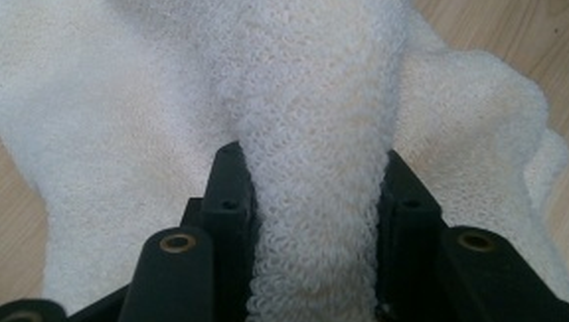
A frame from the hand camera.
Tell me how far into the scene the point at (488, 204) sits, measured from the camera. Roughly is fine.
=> 0.10 meters
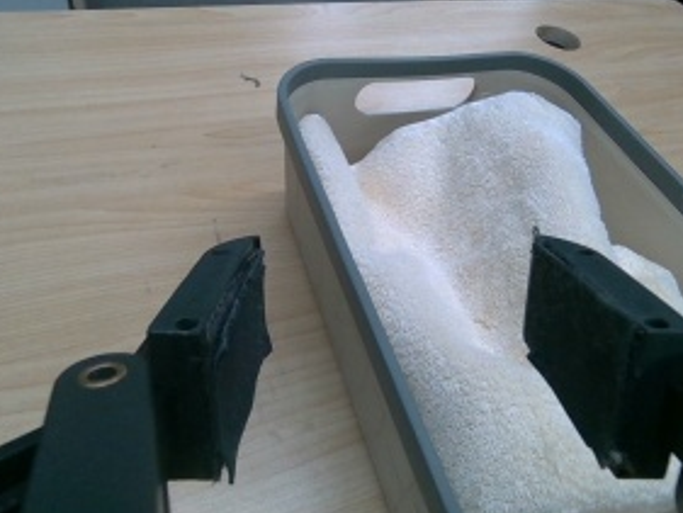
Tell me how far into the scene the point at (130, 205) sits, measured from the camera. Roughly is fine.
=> 0.32 meters
